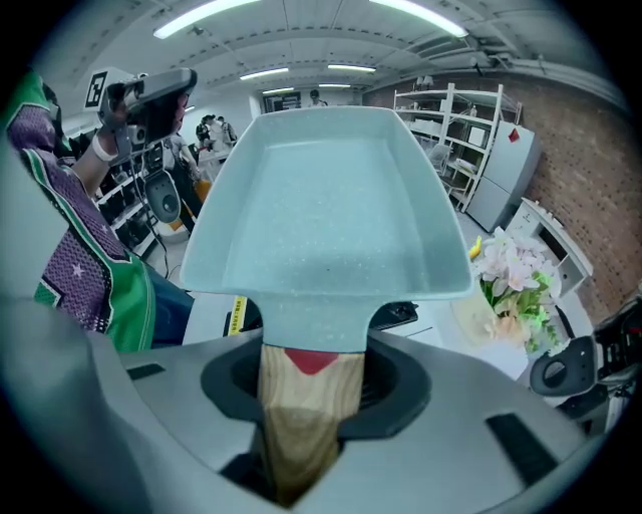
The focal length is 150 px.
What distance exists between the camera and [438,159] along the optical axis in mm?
1964

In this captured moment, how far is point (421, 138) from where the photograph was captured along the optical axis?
236.8 centimetres

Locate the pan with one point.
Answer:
[326,196]

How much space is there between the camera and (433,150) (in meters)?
1.82

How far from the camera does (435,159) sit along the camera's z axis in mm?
1961

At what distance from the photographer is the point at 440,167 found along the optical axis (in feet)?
6.79

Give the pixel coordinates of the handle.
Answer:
[298, 402]
